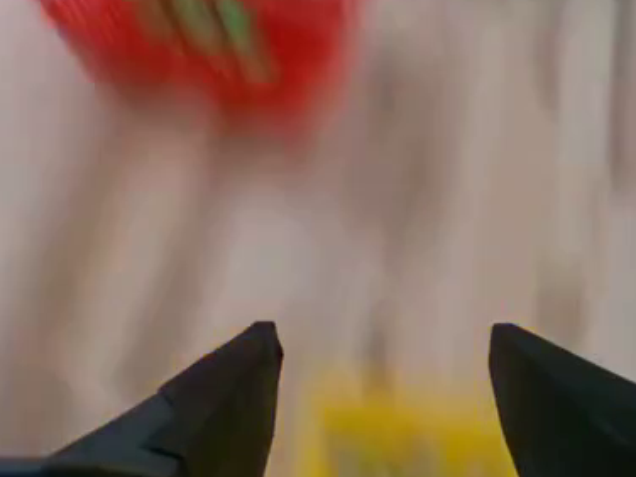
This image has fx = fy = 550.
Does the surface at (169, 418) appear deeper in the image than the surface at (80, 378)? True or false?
false
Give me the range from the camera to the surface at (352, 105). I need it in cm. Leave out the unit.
32.0
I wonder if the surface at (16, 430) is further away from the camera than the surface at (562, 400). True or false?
true
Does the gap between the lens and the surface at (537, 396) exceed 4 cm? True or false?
true
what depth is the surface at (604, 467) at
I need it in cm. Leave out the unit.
6.7
